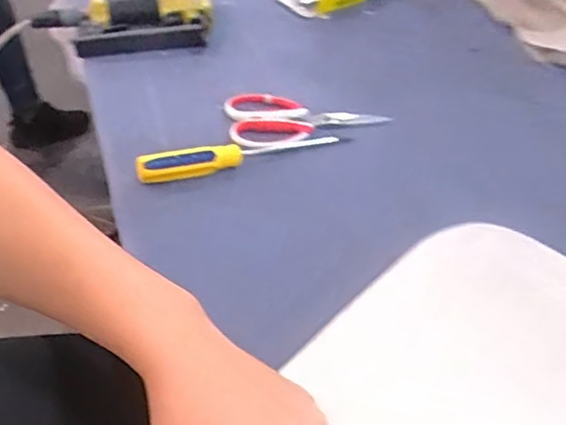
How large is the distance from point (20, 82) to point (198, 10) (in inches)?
42.26

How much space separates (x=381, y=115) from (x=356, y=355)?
401mm

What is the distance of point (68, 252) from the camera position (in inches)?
11.94

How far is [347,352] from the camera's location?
0.422 meters

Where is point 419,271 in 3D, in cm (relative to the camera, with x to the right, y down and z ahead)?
(10.6, 5.0, 47.6)

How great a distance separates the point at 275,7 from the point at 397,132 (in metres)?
0.328

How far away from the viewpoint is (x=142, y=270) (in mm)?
318

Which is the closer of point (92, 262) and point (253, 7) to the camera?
point (92, 262)

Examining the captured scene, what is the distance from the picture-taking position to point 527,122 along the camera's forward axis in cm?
82.0

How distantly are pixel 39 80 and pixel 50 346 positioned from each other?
1285mm

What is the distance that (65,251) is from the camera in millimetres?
303

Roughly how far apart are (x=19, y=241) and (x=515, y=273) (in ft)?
1.199

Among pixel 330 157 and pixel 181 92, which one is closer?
pixel 330 157

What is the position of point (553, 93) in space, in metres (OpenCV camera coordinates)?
(0.351, -0.154, 0.856)

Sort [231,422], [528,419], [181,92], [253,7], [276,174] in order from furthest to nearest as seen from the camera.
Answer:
[253,7], [181,92], [276,174], [528,419], [231,422]

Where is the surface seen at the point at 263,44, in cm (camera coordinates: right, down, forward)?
(-3.7, -24.0, 84.3)

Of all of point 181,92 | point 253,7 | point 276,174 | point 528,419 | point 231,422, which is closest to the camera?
point 231,422

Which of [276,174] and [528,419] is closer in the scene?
[528,419]

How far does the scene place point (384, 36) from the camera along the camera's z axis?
862 millimetres

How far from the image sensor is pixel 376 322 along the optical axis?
0.441 meters

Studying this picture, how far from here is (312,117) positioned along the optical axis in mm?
692

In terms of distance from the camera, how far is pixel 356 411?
1.247ft

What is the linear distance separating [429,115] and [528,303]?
38.3cm
